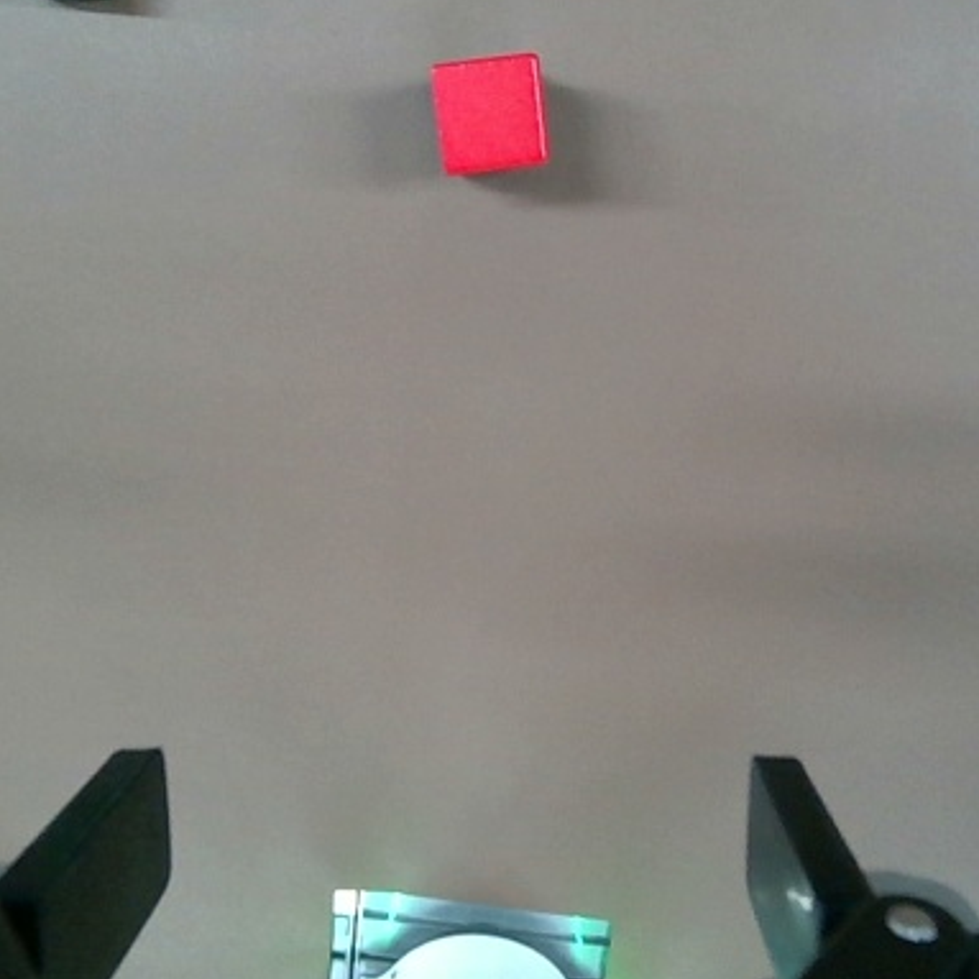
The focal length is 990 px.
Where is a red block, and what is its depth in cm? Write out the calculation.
Pixel: (486, 98)
Endpoints: (483, 57), (496, 169)
Apparent size = sqrt((496 - 483)^2 + (169 - 57)^2) = 113 px
Real size ≈ 5.0 cm
Distance = focal length * real size / apparent size = 990 * 5.0 / 113 = 43.8 cm
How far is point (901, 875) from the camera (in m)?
0.668
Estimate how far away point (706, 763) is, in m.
0.652
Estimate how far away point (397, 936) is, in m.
0.699
